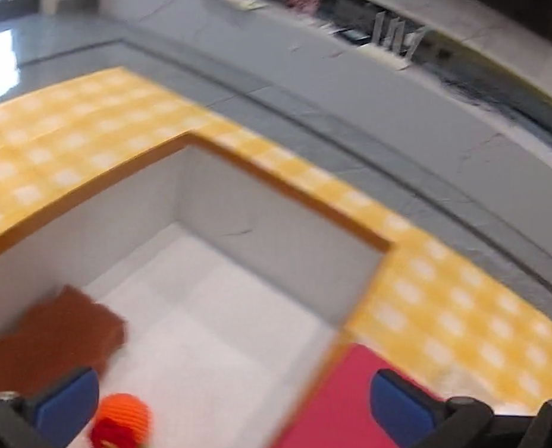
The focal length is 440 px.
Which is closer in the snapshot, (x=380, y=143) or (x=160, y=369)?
(x=160, y=369)

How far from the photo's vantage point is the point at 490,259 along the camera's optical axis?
1328 millimetres

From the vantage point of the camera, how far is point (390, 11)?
5.406ft

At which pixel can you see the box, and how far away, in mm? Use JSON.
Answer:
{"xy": [279, 205], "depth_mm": 381}

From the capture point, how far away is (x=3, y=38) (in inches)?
67.54

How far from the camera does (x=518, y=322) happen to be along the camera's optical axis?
501mm

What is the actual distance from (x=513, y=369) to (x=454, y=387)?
0.114 m

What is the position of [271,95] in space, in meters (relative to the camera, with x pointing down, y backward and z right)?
(-0.528, -1.754, -0.013)

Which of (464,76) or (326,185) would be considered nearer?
(326,185)

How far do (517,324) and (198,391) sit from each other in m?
0.414

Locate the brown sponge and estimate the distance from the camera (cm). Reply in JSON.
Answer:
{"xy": [53, 342], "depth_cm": 27.9}

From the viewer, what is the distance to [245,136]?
638 millimetres

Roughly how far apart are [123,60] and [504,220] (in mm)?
1672

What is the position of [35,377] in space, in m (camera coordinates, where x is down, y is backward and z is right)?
(0.103, -0.254, -0.163)

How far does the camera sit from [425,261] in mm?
536

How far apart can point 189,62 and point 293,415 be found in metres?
1.854

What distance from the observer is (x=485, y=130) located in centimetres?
145.5

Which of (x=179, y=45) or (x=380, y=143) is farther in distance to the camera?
(x=179, y=45)

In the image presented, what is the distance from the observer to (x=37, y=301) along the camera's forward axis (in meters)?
0.302
